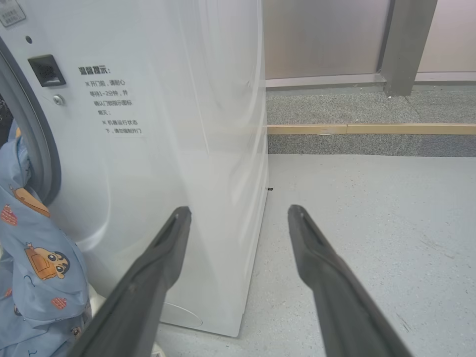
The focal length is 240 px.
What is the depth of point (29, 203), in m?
0.254
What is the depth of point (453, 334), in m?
0.414
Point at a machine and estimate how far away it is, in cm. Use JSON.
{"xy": [181, 124], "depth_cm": 18.9}
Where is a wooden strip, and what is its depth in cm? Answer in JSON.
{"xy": [410, 130], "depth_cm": 78.1}
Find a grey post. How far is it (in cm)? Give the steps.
Pixel: (402, 44)
Edges: (385, 43), (423, 50)
Size in the image = √((423 - 385)² + (50 - 43)²) = 39 px
True size ≈ 14.0 cm
Distance from the camera = focal length × true size / size in the image = 240 × 14.0 / 39 = 86.2 cm
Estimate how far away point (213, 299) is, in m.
0.337
